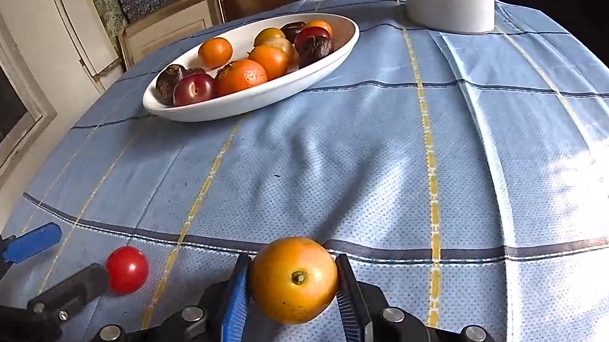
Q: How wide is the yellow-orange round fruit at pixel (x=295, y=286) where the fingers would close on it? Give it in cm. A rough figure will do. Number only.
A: 3
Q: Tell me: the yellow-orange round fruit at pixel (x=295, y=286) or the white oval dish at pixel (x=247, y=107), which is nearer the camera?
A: yellow-orange round fruit
